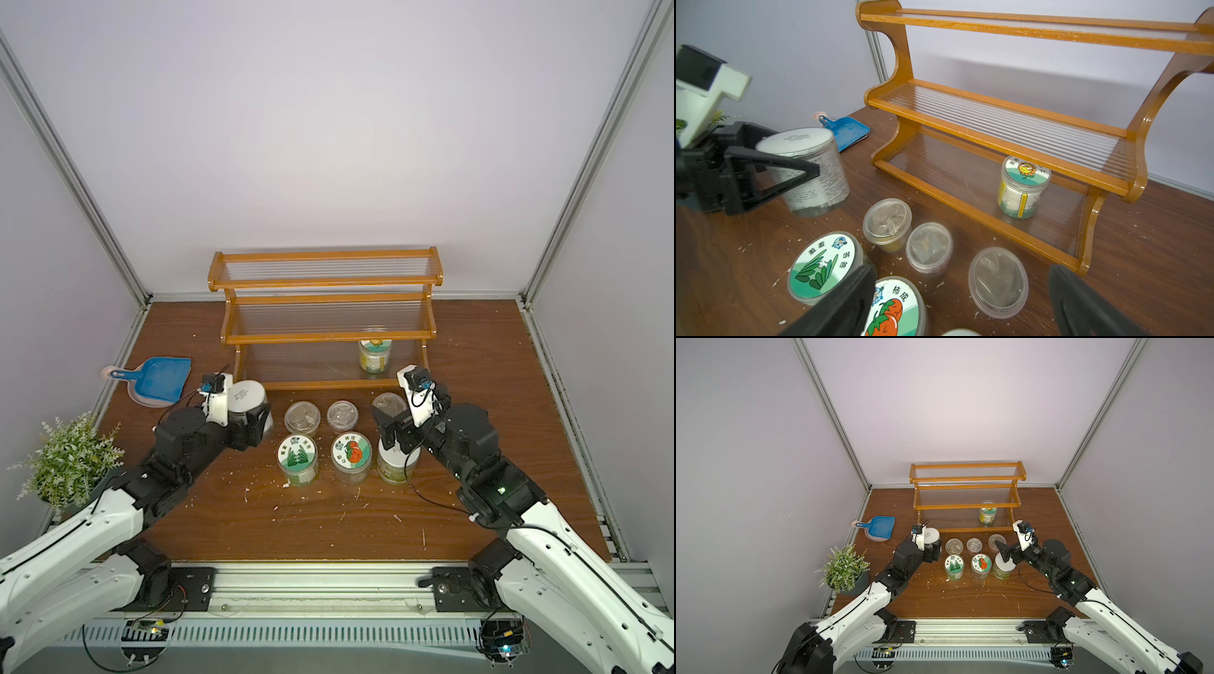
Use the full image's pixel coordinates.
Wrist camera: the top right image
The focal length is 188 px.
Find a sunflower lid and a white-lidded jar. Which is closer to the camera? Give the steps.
Sunflower lid: pixel (1023, 187), depth ≈ 31.6 cm
White-lidded jar: pixel (828, 188), depth ≈ 28.0 cm
Compare the depths: 28.0 < 31.6
Closer to the camera: white-lidded jar
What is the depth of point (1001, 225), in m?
0.365
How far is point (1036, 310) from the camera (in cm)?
28.0
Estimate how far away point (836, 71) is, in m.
0.670
